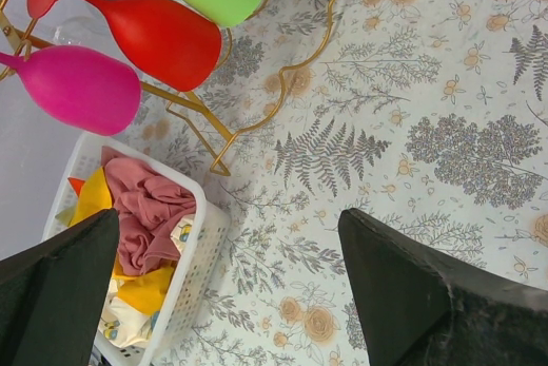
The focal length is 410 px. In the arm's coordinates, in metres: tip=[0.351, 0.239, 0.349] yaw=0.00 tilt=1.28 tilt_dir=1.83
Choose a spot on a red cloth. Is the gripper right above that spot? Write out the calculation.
Red cloth: at (151, 204)
Going straight down, the gripper lands at: (459, 265)
Offset right in the image ≈ -0.323 m
Offset up in the image ≈ 0.086 m
Image right, in the arm's axes = (cos(yaw), sin(yaw)) = (cos(0.00), sin(0.00)) = (1.000, 0.000)
Image up, in the arm's axes = (-sin(yaw), cos(yaw)) = (0.000, 1.000)
Move = offset right * image right + offset up * image up = -0.323 * (1.000, 0.000) + 0.086 * (0.000, 1.000) = (-0.323, 0.086) m
Target = tip + move = (0.351, 0.239) + (-0.323, 0.086) = (0.028, 0.325) m
Distance to move = sqrt((-0.323)^2 + 0.086^2) = 0.334 m
Lined up (within 0.02 m)? 0.334 >= 0.02, so no
